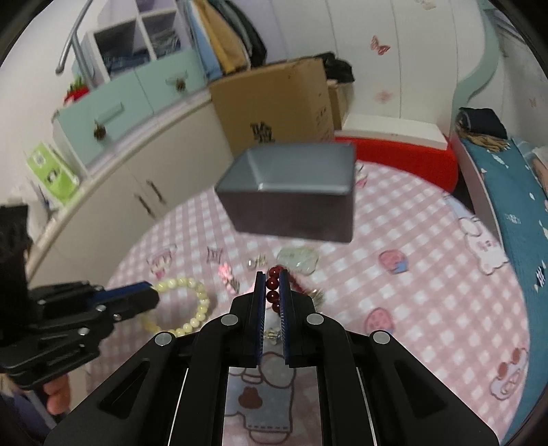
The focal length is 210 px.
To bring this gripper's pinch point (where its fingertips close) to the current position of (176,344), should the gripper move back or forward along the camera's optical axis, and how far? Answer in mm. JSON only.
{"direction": "back", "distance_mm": 64}

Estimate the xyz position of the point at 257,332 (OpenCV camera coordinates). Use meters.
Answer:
(-0.005, 0.040, 0.074)

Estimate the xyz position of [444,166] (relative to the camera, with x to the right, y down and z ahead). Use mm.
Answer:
(965, -345, 841)

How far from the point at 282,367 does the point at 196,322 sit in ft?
0.319

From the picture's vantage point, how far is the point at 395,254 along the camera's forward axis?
187 millimetres

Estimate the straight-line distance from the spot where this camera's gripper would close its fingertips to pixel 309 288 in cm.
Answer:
7.4

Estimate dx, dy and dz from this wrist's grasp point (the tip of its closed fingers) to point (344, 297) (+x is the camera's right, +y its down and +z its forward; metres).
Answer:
(0.065, 0.025, 0.046)

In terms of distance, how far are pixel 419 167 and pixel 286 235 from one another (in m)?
1.143

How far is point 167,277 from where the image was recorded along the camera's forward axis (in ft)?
0.800

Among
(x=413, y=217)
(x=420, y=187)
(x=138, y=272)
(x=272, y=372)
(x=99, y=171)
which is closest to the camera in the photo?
(x=272, y=372)

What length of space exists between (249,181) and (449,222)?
0.270 m

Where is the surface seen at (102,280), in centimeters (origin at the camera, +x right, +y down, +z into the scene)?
(-59.4, 18.3, 56.0)

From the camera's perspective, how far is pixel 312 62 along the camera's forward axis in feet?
2.173

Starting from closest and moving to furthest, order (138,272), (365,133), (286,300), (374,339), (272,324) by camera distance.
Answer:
(374,339), (286,300), (272,324), (138,272), (365,133)

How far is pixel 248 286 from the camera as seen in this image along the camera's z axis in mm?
209

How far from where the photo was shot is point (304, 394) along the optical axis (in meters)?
0.126

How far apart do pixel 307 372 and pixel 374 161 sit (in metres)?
1.201

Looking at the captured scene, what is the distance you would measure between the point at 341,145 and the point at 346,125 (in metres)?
1.080

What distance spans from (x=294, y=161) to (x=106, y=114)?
2.499 feet

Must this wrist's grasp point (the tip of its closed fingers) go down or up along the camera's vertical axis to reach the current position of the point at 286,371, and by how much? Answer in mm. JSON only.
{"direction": "down", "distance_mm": 79}

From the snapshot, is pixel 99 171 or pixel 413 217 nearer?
pixel 413 217

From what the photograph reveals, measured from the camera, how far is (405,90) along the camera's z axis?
91.4 centimetres

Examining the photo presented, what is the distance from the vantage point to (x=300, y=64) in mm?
588

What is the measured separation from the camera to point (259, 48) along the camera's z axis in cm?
95.3

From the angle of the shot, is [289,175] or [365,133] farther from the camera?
[365,133]

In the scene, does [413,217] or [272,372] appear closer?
[272,372]

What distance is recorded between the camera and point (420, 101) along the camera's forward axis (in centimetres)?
91.0
